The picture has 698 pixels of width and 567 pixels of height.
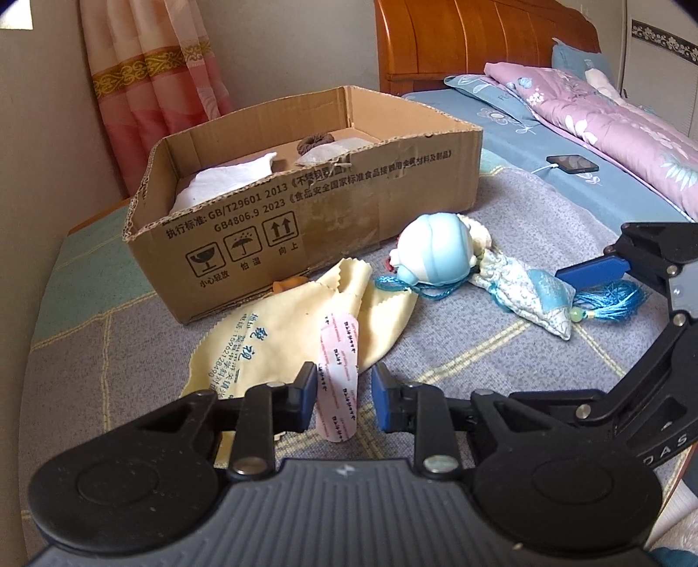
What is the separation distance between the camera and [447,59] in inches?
39.38

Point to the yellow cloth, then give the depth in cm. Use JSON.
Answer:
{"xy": [349, 305], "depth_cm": 18.8}

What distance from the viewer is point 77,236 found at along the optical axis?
32.5 cm

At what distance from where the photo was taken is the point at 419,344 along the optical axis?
184 mm

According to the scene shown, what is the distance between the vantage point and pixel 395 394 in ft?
0.349

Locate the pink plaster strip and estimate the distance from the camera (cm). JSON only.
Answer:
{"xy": [338, 375], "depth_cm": 15.4}

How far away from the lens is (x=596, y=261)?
6.66 inches

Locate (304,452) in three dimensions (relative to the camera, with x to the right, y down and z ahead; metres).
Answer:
(-0.020, 0.079, 0.147)

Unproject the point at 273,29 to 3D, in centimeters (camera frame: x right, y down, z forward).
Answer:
(-25.8, -95.6, 86.6)

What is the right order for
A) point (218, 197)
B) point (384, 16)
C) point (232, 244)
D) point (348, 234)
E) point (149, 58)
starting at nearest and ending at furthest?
point (218, 197), point (232, 244), point (348, 234), point (149, 58), point (384, 16)

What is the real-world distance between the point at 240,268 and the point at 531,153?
0.766m

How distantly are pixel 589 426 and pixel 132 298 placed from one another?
31.3cm

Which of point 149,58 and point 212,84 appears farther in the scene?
point 212,84

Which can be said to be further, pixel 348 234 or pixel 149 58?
pixel 149 58

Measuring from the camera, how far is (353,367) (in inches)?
6.19

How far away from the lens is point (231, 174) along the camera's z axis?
320mm

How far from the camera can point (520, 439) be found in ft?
0.206

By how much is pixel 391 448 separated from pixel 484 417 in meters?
0.081

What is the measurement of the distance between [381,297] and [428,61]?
1.225 metres
